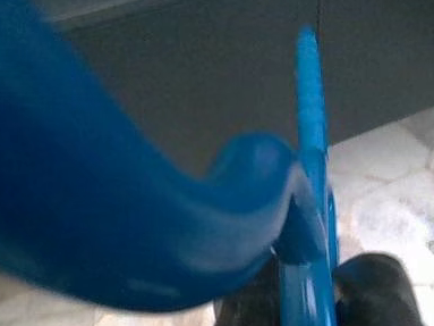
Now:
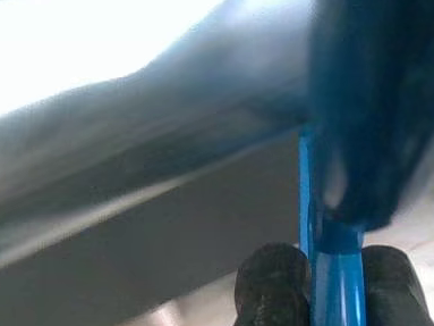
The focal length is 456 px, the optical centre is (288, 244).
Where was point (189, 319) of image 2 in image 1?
hidden
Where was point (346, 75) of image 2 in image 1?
moved
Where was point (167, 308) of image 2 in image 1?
hidden
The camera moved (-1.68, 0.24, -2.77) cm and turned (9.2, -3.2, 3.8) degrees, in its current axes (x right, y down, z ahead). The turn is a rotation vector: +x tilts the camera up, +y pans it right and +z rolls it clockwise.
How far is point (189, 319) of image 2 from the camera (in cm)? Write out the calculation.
In image 1: hidden, so can't triangulate
Depth ≈ 92.9 cm
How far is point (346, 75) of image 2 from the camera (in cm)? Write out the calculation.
In image 1: it moved, so can't triangulate
Depth ≈ 7.0 cm
